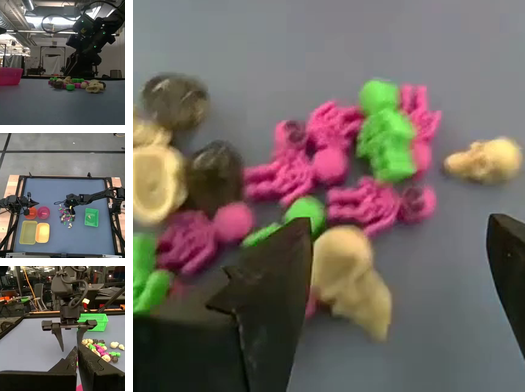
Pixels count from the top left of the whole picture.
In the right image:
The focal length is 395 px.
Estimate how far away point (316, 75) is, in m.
0.15
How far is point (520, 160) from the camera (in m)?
0.14
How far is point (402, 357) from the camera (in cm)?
11.9
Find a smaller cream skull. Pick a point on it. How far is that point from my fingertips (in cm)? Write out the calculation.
Where the fingertips would meet: pixel (399, 238), depth ≈ 10.9 cm
Smaller cream skull: pixel (485, 158), depth ≈ 13.3 cm
Ahead = object depth - fingertip depth = 13.3 - 10.9 = 2.4 cm
Right of the fingertips ≈ 3.2 cm
Down from the fingertips ≈ -2.3 cm
Straight-line distance = √(ahead² + right² + down²) = √(2.4² + 3.2² + (-2.3)²) = 4.6 cm
